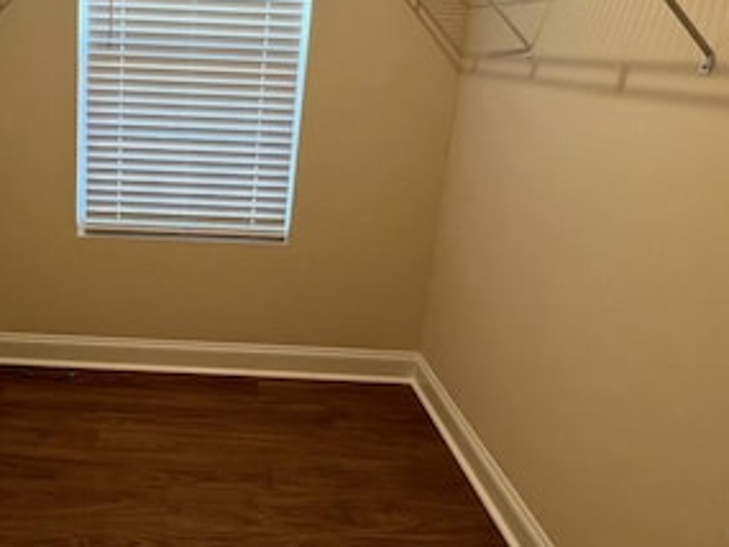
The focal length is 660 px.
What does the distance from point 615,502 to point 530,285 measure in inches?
24.1

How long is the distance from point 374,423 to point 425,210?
2.86ft

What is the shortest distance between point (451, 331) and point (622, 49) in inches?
50.6

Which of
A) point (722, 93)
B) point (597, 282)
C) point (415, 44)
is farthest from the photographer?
point (415, 44)

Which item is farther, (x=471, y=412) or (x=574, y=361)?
(x=471, y=412)

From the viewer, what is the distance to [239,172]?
2665 millimetres

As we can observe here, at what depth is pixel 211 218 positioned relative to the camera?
106 inches

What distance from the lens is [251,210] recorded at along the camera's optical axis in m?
2.72

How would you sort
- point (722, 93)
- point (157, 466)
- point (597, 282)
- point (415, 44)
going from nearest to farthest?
point (722, 93) < point (597, 282) < point (157, 466) < point (415, 44)

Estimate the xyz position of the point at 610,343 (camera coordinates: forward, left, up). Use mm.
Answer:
(1785, -540, -149)

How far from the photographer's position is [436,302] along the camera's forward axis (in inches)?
113

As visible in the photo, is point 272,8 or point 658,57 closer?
point 658,57

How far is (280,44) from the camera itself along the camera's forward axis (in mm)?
2528

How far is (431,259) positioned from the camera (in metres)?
2.92

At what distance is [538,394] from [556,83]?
0.88 m

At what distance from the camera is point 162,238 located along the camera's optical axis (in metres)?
2.65

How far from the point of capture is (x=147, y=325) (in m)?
2.74

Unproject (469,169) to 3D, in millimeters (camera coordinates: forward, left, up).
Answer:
(2580, -349, 398)

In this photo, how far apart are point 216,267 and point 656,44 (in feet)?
5.74

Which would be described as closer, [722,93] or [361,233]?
[722,93]

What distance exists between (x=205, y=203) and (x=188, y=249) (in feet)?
0.69

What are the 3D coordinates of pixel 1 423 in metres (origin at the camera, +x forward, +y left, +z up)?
(2.25, 1.34, -0.56)

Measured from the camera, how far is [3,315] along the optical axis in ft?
8.44
